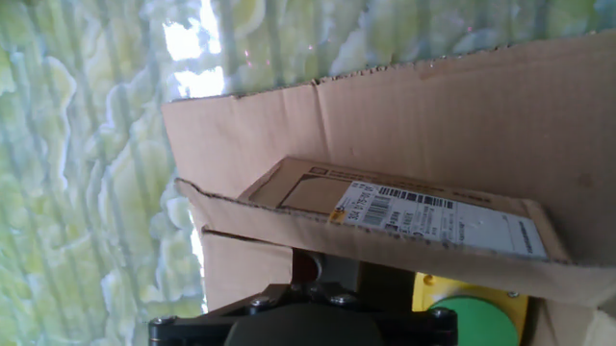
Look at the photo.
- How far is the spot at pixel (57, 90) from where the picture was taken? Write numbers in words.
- forty-two centimetres
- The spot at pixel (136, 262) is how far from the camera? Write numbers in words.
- forty-seven centimetres
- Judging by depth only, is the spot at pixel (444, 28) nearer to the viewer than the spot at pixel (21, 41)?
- yes
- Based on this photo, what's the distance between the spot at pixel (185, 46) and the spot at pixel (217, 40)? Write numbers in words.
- three centimetres
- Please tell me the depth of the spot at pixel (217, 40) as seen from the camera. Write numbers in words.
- thirty-six centimetres
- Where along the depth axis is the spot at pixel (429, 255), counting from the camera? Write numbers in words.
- twenty-one centimetres
